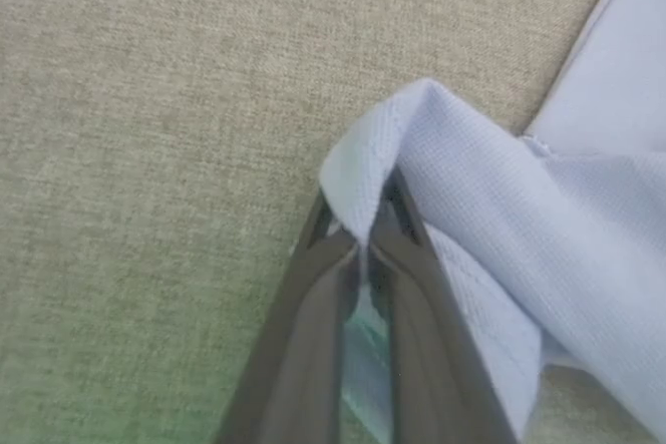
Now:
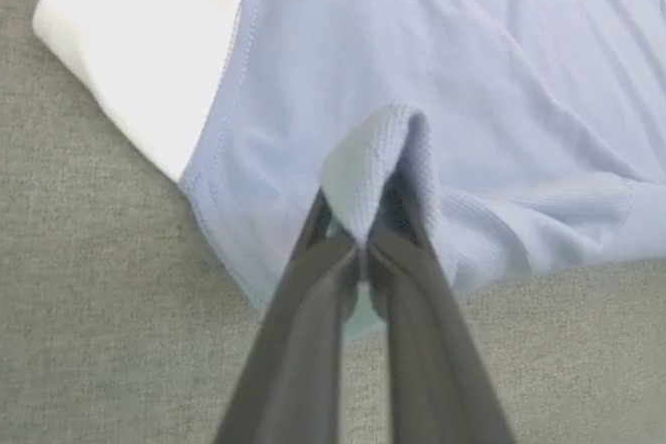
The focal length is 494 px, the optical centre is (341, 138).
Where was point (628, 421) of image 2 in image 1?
out of view
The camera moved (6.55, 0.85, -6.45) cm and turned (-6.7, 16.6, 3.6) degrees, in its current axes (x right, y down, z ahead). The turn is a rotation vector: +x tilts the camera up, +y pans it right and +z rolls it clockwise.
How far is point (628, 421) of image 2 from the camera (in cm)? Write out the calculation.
Same point in image 1: out of view, so can't triangulate
Estimated depth ≈ 28.0 cm
